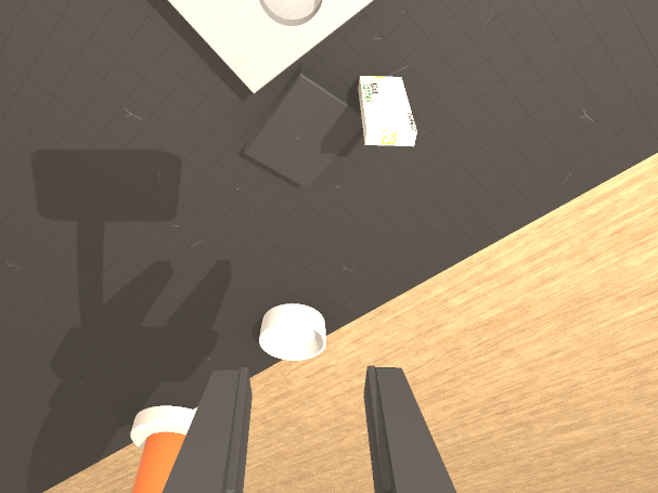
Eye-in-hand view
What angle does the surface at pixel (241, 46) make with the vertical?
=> Approximately 90 deg
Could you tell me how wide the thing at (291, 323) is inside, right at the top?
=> Approximately 4.9 cm
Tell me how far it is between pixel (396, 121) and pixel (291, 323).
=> Approximately 19.4 cm
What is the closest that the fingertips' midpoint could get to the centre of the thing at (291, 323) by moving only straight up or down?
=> Approximately 20.1 cm
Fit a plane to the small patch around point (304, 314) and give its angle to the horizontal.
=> Approximately 86 deg
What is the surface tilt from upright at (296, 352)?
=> Approximately 3 deg
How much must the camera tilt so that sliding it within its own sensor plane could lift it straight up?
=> Approximately 45 deg
